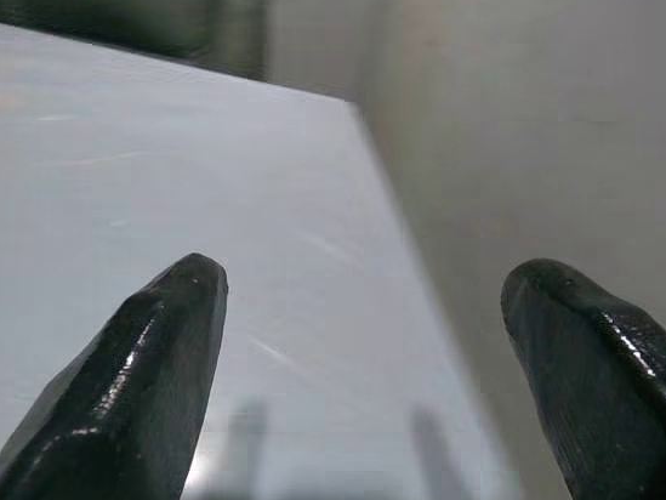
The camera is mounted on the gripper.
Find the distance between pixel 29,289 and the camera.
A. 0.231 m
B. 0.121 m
A. 0.231 m
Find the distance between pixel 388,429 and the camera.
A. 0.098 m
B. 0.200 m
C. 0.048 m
B. 0.200 m
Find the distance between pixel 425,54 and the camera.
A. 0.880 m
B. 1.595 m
A. 0.880 m
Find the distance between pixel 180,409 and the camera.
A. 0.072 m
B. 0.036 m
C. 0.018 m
A. 0.072 m
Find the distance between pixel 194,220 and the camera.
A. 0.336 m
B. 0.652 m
A. 0.336 m
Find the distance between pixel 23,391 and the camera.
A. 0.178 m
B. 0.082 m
A. 0.178 m
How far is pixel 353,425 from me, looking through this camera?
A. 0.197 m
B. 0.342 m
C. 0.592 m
A. 0.197 m
